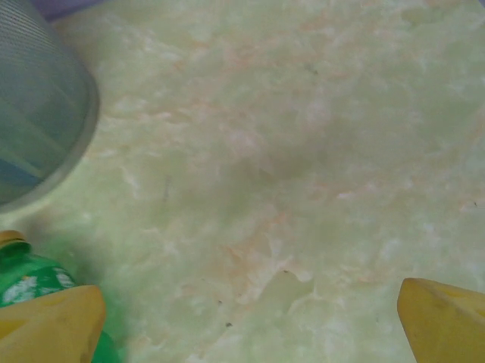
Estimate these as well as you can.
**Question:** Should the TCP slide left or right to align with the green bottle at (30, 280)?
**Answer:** left

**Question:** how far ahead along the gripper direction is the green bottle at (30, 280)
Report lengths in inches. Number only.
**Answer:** 3.8

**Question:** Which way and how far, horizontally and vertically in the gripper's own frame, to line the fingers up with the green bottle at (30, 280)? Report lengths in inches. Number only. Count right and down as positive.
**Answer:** (-6.4, 3.4)

